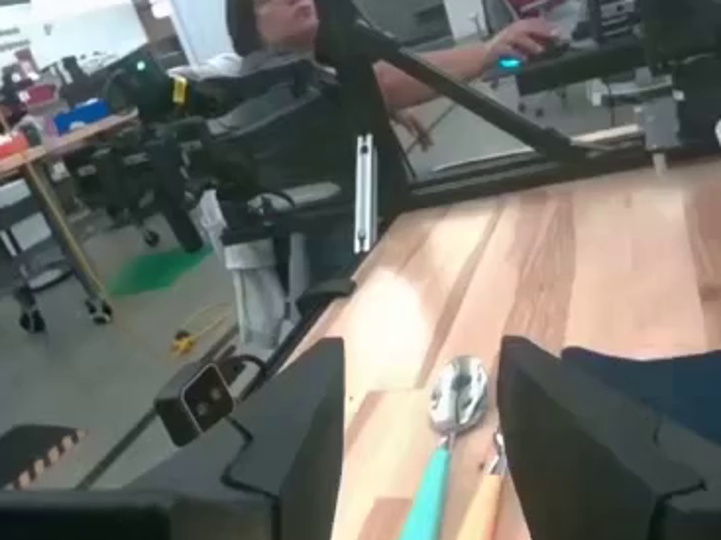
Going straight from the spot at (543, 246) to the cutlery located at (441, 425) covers 25.9 centimeters.
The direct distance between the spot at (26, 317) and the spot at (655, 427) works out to 399.8 centimeters.
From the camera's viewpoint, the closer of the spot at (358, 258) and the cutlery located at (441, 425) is the cutlery located at (441, 425).
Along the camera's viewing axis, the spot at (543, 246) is 59.0 centimeters out.
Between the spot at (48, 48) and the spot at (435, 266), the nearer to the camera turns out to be the spot at (435, 266).
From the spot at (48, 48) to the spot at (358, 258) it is 483.0 centimeters.
